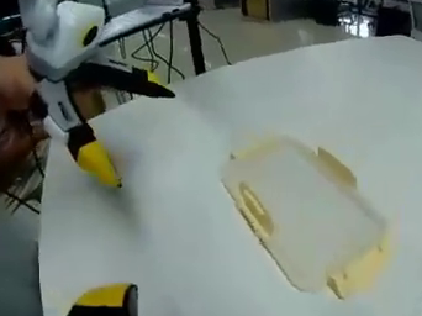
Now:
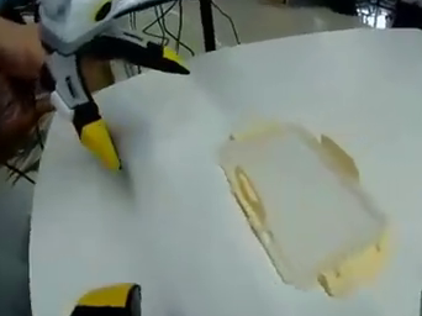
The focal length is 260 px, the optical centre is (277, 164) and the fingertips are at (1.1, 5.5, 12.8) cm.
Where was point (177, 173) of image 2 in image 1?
[179, 194]
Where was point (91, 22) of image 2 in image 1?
[79, 47]
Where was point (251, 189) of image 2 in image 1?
[257, 204]
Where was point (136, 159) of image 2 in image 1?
[136, 184]
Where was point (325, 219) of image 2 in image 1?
[328, 226]
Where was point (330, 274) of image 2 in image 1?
[338, 277]
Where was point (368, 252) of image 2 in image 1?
[371, 253]
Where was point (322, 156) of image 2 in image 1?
[320, 168]
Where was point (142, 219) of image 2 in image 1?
[148, 240]
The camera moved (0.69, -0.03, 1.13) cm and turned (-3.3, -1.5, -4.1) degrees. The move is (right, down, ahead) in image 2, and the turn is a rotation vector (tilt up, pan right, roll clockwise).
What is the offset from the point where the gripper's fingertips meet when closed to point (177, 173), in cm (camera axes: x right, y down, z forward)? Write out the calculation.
Same point in image 1: (179, 194)
Lens distortion: small
Without the rotation = (179, 194) rotated by (3.3, 1.5, 4.1) degrees = (186, 172)
Parallax in x = 186 − 177 = 9 px, too small to triangulate
Depth by eye ≈ 26.5 cm
Right of the camera ≈ -10.8 cm
Down from the camera ≈ 0.9 cm
Offset = (right, down, depth) − fingertips = (-10.8, 0.9, 26.5) − (1.1, 5.5, 12.8) = (-11.9, -4.6, 13.7) cm
Between the fingers? no
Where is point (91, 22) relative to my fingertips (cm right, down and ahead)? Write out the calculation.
Same point in image 1: (79, 47)
Lens distortion: too large to triangulate
Depth by eye ≈ 16.7 cm
Right of the camera ≈ -17.2 cm
Down from the camera ≈ -13.1 cm
Offset = (right, down, depth) − fingertips = (-17.2, -13.1, 16.7) − (1.1, 5.5, 12.8) = (-18.3, -18.6, 3.9) cm
Between the fingers? no
